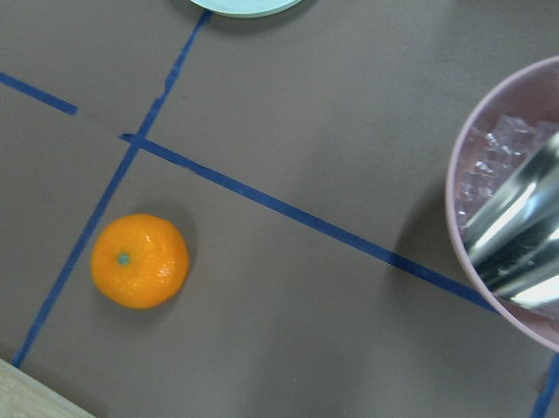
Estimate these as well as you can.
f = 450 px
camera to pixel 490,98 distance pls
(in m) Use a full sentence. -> The z-distance from the camera to pixel 490,98 is 0.300 m.
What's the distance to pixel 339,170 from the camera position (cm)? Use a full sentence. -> Looking through the camera, pixel 339,170 is about 40.0 cm away.
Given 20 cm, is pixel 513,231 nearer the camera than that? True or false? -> False.
